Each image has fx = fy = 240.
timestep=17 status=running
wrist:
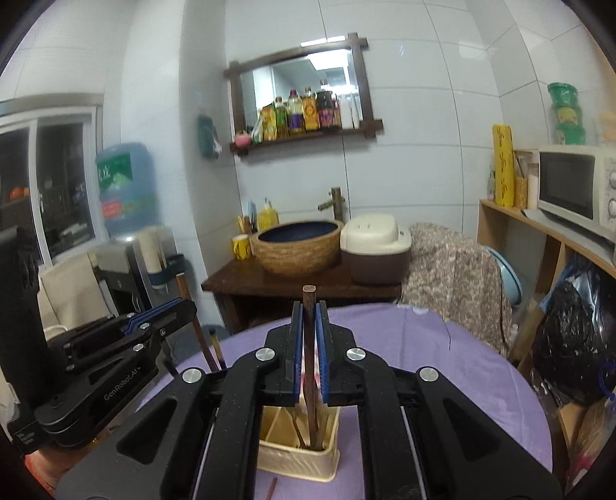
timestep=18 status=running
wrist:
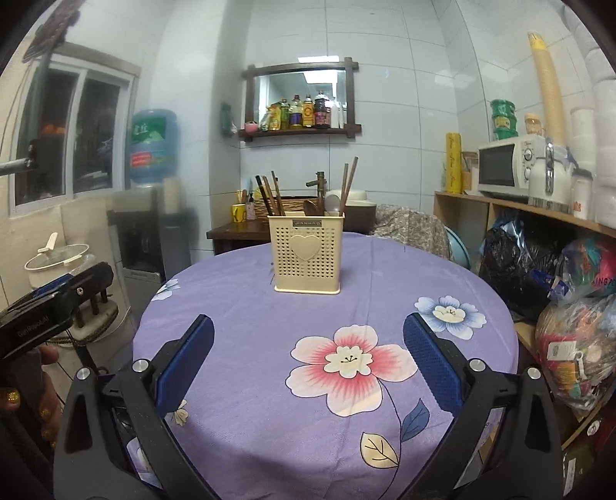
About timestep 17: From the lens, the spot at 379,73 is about 34.7 inches away.
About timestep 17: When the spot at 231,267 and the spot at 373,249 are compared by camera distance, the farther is the spot at 231,267.
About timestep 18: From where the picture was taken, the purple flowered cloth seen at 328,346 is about 12.1 inches away.
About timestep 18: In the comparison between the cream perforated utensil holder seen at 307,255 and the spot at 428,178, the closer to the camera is the cream perforated utensil holder seen at 307,255.
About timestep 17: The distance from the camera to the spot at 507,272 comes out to 28.4 inches.
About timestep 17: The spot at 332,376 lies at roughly 2.7 inches from the camera.
